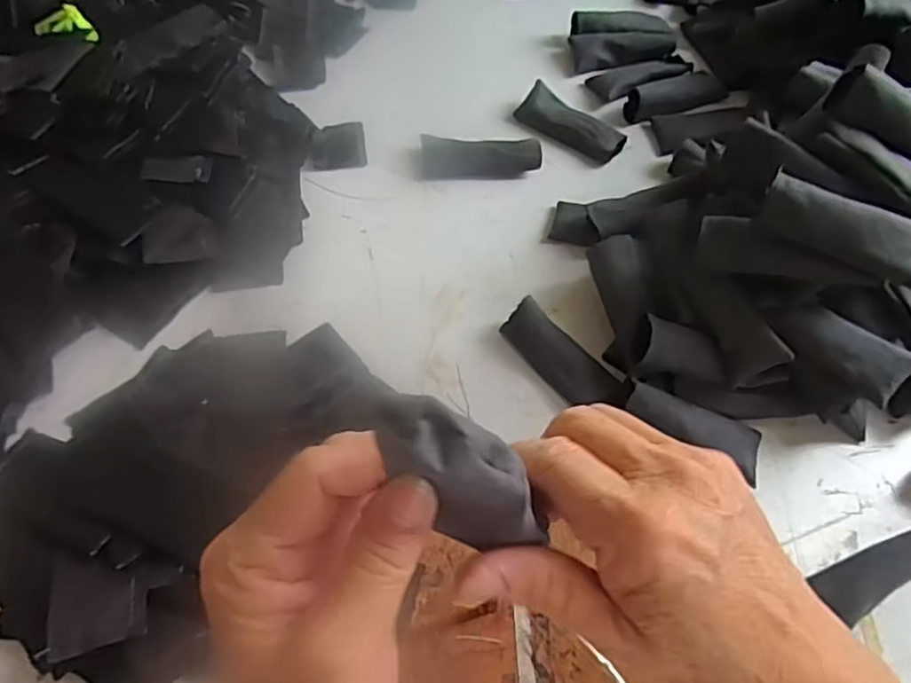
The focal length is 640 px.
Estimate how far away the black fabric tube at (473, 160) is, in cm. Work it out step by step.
Edges: (420, 157), (541, 157)
Real size ≈ 10.9 cm
Apparent size = 541 − 420 = 121 px
Distance from the camera = focal length × real size / apparent size = 640 × 10.9 / 121 = 57.7 cm
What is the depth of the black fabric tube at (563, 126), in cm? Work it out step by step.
Edges: (526, 97), (615, 156)
Real size ≈ 10.0 cm
Apparent size = √((615 − 526)² + (156 − 97)²) = 107 px
Distance from the camera = focal length × real size / apparent size = 640 × 10.0 / 107 = 59.8 cm
